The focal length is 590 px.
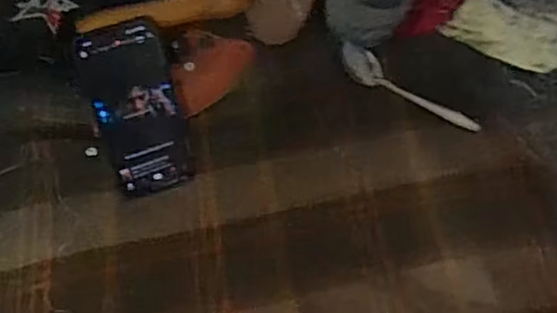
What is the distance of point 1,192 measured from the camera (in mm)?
569

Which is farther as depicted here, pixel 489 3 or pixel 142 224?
pixel 489 3

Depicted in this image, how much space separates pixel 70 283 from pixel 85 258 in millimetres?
25

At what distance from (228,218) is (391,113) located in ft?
0.70

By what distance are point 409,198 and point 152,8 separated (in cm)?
31.8

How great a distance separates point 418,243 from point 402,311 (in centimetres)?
6.8

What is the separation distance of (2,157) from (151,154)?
0.494ft

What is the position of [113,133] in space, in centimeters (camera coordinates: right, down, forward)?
(-16.5, -2.3, 58.5)

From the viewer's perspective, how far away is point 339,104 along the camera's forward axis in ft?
2.14

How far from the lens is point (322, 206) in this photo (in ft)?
2.00

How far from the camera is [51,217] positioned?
56.6 centimetres

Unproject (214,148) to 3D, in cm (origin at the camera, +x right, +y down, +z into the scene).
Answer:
(-6.7, -0.8, 61.1)

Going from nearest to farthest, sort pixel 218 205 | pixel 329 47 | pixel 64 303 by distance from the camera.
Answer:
pixel 64 303 → pixel 218 205 → pixel 329 47

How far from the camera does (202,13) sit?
1.884 ft

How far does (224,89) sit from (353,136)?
0.482 ft

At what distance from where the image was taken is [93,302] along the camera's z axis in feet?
1.76

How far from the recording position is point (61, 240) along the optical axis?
558 millimetres

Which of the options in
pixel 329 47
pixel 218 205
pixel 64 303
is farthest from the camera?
pixel 329 47

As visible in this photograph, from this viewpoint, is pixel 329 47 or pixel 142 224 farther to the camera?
pixel 329 47

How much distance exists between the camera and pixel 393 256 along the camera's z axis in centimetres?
60.1

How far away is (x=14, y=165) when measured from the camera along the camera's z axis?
579 millimetres

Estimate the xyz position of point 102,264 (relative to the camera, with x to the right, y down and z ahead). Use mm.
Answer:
(-165, 101, 551)

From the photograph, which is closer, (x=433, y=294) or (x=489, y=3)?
(x=433, y=294)
